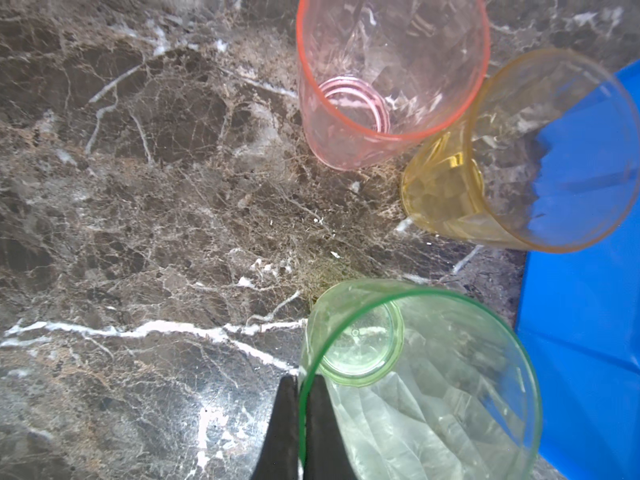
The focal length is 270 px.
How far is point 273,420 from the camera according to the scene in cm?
7.2

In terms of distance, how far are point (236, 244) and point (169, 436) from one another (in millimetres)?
136

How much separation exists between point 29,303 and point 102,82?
154 millimetres

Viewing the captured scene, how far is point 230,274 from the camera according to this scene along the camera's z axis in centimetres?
19.1

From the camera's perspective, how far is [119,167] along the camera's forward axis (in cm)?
18.1

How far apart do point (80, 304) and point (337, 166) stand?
0.668 ft

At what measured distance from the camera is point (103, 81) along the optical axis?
0.592 ft

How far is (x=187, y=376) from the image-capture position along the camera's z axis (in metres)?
0.186

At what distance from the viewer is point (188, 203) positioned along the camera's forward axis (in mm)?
188

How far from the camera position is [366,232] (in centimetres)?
20.6

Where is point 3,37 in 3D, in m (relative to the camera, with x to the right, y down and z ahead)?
(-0.221, -0.133, 0.171)

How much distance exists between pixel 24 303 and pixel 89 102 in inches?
5.47

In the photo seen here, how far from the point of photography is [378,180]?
0.208 metres

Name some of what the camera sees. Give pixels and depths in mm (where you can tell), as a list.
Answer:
- green translucent plastic tumbler (418,374)
- bright blue rectangular plastic bin (605,291): 163 mm

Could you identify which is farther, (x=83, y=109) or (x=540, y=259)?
(x=540, y=259)

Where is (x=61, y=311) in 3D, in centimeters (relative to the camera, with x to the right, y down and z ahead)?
(-18.1, 4.6, 17.5)
